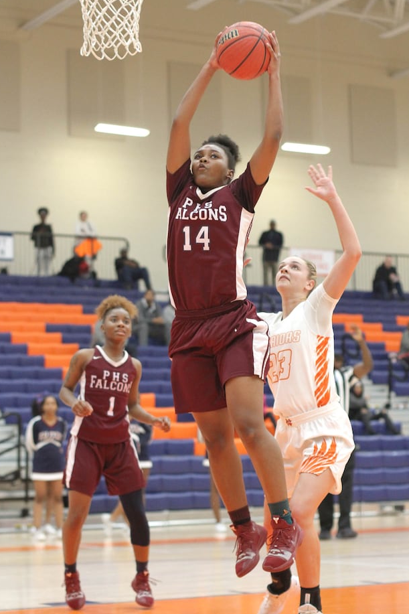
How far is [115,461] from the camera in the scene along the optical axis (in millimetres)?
6405

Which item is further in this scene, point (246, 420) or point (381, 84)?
point (381, 84)

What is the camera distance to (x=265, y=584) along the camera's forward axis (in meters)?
7.21

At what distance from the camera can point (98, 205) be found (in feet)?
74.2

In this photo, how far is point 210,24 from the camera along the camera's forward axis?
23.4m

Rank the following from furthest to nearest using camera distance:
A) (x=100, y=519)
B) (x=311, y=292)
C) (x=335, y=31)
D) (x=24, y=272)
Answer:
(x=335, y=31) > (x=24, y=272) > (x=100, y=519) > (x=311, y=292)

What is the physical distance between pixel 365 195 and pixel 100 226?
7.44 meters

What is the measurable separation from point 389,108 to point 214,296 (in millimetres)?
22599

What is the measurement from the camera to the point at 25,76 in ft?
71.1

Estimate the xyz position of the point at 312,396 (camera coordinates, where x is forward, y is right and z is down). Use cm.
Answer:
(522, 58, 48)

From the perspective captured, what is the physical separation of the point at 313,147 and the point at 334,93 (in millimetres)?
3681

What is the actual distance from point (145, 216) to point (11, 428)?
10.4 metres

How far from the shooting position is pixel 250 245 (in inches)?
918

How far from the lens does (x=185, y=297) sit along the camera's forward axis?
4426 mm

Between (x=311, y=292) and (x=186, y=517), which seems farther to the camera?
(x=186, y=517)

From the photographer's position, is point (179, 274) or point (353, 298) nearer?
point (179, 274)

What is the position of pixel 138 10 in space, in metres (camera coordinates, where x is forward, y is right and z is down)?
(6.82, -0.46, -2.09)

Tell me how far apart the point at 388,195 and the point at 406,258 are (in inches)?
69.9

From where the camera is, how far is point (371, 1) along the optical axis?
2214cm

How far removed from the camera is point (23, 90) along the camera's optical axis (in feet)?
71.1

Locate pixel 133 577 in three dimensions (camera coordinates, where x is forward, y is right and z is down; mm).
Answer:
(7706, -566, 2158)

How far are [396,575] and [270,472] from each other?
3.57 m

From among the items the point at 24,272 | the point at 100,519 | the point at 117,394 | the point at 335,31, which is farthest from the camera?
the point at 335,31
